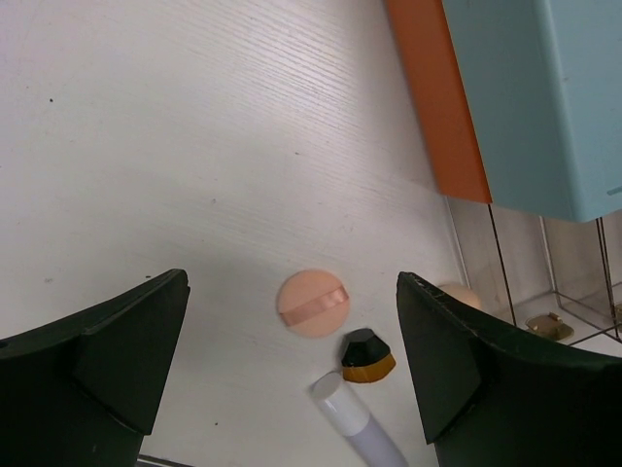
Camera-to-spot at <256, 346> range in millimetres? A rough figure will do. Digits only. 327
Camera-to-spot at <339, 70> range in millimetres? A rough figure will do. Digits only. 290
Camera-to-spot at <56, 89> range in millimetres? A rough figure will do. Digits only. 271
Camera-to-spot at <38, 179> range in millimetres? A rough figure will do. Digits only. 281
Camera-to-spot at <429, 72> range in millimetres? A rough figure will do. Digits only. 257
